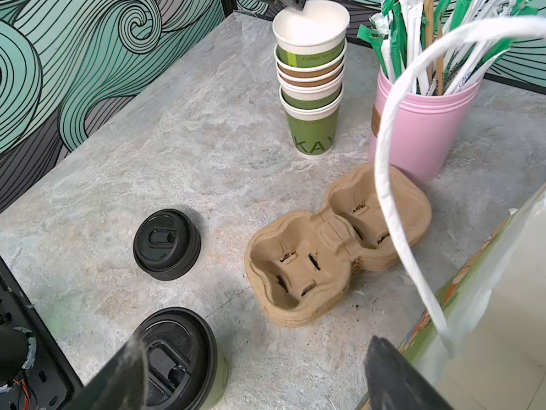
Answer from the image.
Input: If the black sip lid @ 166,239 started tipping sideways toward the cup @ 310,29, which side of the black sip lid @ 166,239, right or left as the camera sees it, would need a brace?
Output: right
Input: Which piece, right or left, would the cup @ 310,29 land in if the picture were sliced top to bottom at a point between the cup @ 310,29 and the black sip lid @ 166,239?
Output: right
